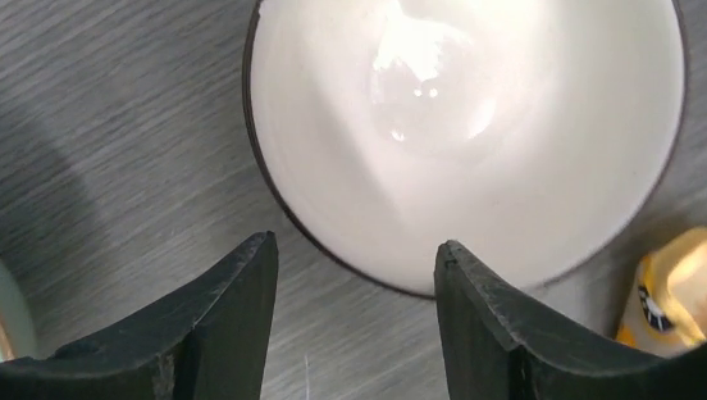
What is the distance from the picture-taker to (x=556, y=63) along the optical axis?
16.0cm

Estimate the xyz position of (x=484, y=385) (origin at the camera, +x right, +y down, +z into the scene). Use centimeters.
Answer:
(2.1, 2.9, 8.8)

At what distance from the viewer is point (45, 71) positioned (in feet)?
0.61

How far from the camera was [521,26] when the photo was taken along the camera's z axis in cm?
16.2

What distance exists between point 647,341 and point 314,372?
4.79 inches

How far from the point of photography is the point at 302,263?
207 mm

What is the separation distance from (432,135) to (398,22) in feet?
0.12

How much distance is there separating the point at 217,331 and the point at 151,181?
0.399 ft

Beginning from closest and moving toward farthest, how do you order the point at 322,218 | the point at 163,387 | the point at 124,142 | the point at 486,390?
the point at 163,387
the point at 486,390
the point at 322,218
the point at 124,142

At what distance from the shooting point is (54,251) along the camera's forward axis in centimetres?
19.9

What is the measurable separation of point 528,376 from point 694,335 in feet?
0.48

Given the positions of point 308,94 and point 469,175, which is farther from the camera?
point 469,175

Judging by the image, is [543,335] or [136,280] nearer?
[543,335]

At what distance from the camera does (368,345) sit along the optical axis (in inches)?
8.48

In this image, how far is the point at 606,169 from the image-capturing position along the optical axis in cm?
15.0

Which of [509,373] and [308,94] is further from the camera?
[308,94]

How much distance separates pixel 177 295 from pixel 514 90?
11.8 centimetres

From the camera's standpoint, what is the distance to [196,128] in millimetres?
193

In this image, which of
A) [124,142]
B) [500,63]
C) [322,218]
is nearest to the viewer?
[322,218]

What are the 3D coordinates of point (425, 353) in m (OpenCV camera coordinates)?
(0.028, 0.060, 0.218)

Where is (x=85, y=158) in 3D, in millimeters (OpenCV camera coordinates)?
(-93, -15, 193)

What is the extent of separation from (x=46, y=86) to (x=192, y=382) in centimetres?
15.2

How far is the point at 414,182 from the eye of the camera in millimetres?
170
